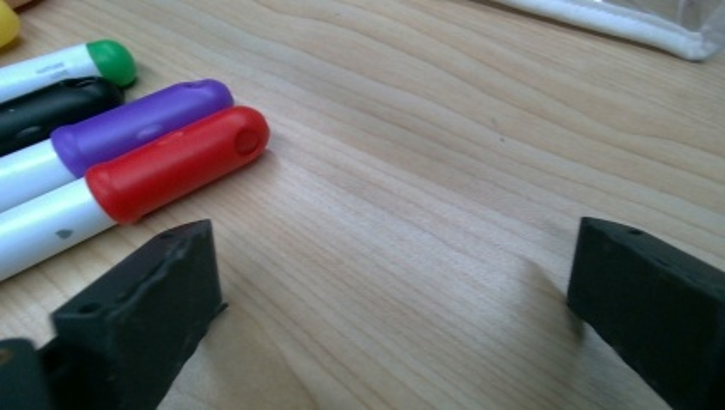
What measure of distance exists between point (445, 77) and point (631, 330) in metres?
0.097

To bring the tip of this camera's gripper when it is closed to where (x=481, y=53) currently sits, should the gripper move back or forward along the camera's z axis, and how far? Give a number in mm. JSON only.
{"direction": "forward", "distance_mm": 26}

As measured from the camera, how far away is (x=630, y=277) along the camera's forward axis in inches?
2.64

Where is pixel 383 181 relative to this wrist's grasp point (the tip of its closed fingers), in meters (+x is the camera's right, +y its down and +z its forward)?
(-0.002, -0.014, 0.001)

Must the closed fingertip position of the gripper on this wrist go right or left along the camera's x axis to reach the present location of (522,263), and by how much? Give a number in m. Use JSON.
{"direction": "right", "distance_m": 0.035}

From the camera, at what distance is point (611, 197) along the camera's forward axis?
11.2 cm

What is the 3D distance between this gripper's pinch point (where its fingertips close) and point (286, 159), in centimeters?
3.9

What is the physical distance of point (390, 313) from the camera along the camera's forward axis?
95mm

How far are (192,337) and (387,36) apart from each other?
121 millimetres

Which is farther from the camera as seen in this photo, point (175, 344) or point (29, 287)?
point (29, 287)

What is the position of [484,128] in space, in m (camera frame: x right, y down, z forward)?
(0.041, -0.025, 0.123)

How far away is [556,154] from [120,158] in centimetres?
12.9

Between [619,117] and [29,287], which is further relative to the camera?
[619,117]

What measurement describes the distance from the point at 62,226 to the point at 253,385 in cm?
6.4

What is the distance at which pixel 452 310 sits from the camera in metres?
0.096

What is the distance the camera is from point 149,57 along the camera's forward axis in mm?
135

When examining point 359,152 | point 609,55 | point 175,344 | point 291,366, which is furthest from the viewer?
point 609,55

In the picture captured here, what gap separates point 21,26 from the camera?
14.0 cm

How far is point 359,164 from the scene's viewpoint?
0.115 meters

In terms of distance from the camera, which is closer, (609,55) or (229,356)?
(229,356)

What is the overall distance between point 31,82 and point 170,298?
9.7 cm

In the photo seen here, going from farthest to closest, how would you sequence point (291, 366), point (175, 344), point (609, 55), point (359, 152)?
point (609, 55) → point (359, 152) → point (291, 366) → point (175, 344)

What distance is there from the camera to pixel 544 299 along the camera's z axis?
9.8 cm

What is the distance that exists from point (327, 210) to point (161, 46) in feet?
0.305

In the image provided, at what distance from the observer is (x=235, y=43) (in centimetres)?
13.8

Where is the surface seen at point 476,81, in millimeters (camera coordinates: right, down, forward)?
(41, -44, 132)

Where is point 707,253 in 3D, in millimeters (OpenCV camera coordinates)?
(97, 14, 104)
